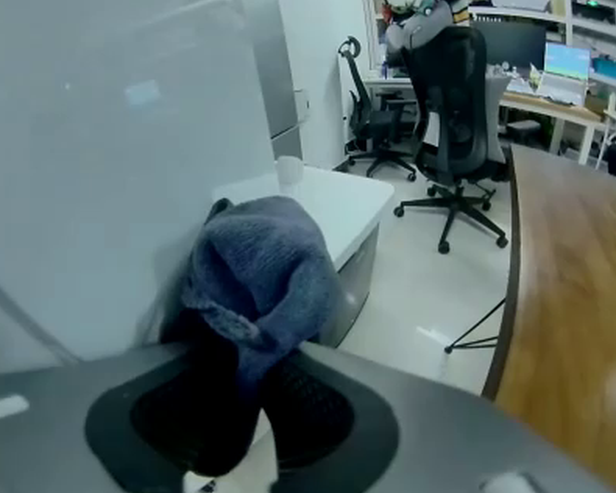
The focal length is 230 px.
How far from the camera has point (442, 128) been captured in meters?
1.00

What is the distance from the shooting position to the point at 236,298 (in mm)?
93

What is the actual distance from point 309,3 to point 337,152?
45.64 inches

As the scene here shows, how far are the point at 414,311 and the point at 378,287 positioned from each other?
19.6cm

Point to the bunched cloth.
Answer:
(262, 269)

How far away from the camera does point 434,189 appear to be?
65.00 inches

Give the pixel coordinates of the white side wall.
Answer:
(36,120)

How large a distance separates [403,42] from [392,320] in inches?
45.07

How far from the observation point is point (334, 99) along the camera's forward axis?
1666mm

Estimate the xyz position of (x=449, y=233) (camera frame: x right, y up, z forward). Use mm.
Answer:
(854, 64, 1371)

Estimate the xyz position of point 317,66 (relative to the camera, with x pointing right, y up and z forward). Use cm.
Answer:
(12.1, 123.9, 138.7)

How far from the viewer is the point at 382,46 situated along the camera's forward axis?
204.6 centimetres

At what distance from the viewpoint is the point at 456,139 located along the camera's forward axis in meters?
0.99

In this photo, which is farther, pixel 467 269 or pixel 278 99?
pixel 467 269

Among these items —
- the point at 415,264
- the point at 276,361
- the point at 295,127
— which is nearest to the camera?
the point at 276,361

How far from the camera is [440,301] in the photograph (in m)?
1.05

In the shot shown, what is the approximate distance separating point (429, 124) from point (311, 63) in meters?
0.89

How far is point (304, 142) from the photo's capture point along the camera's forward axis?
4.990 feet

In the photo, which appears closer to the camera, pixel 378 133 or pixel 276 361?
pixel 276 361
